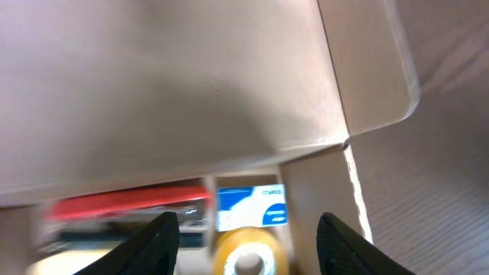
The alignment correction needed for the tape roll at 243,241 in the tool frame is 0.1 in to the left and 2.8 in down.
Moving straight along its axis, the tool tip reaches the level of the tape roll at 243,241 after 2.2 in.
